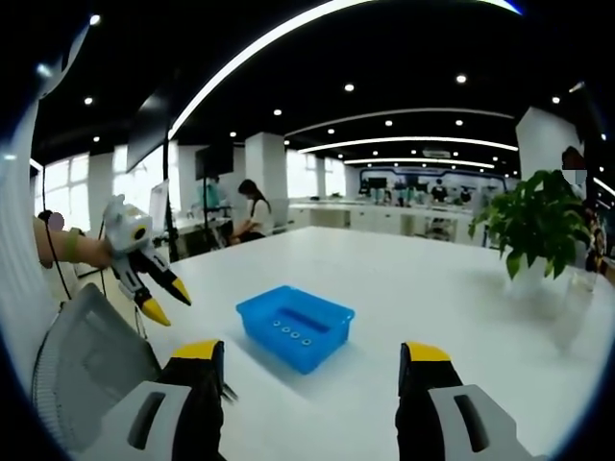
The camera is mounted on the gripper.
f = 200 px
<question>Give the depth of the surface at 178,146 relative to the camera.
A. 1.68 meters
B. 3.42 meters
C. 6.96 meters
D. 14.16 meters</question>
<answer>B</answer>
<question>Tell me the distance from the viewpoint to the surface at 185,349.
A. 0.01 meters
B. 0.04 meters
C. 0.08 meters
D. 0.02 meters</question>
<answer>C</answer>
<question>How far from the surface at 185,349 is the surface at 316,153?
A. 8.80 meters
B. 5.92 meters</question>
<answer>B</answer>
